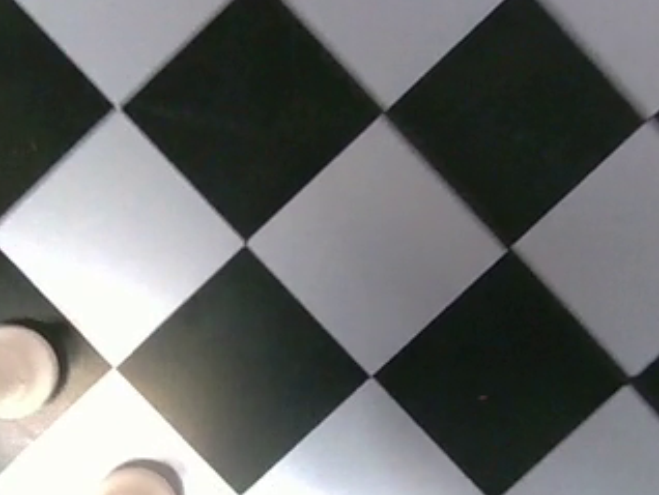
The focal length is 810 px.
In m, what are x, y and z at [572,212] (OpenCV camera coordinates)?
(0.042, -0.006, 0.138)

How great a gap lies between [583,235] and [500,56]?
3.3cm

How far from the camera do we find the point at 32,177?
0.460 feet

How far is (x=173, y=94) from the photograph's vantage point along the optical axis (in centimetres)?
13.9

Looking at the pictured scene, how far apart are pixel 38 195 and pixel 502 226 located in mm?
79

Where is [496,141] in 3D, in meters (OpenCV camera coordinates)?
(0.028, -0.018, 0.138)

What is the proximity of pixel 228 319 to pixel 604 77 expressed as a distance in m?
0.076

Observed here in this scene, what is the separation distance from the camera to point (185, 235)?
0.140 m

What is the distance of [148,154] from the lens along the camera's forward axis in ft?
0.458

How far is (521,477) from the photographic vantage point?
0.139 metres

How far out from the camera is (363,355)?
5.49 inches

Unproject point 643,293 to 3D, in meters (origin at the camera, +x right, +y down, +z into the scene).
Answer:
(0.054, 0.008, 0.138)

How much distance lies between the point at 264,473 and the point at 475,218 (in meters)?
0.057

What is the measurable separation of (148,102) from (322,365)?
54mm

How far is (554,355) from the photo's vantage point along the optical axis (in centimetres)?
13.9

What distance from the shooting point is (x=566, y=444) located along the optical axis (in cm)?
13.9

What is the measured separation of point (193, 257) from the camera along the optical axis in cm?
14.0

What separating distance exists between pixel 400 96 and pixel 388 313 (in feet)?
0.121
